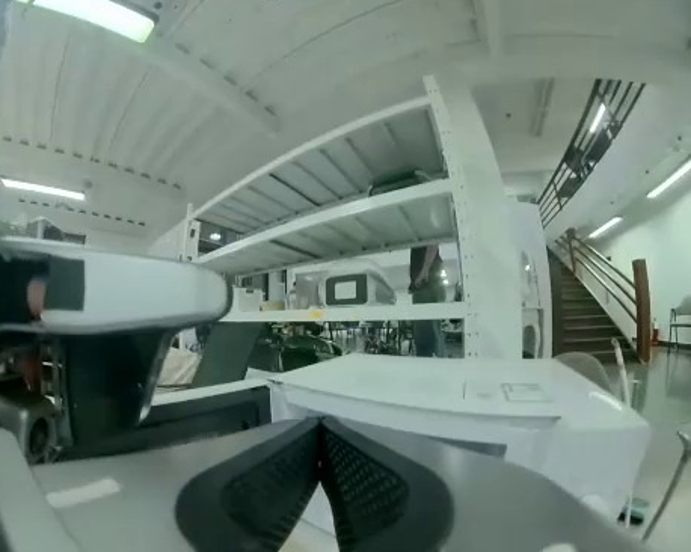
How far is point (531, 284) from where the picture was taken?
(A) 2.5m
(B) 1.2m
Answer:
(A) 2.5m
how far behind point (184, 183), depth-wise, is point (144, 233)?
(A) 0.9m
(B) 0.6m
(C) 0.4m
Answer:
(A) 0.9m
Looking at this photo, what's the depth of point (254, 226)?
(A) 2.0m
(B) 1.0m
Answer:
(A) 2.0m
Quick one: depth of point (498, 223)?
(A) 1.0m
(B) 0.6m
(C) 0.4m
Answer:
(A) 1.0m
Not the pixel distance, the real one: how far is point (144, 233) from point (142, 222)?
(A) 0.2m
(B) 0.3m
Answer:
(B) 0.3m
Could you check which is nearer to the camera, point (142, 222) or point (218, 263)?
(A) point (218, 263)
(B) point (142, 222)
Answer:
(A) point (218, 263)
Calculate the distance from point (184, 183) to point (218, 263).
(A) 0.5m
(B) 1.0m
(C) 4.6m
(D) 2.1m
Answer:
(D) 2.1m
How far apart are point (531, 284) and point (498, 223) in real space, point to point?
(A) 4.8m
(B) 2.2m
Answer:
(B) 2.2m
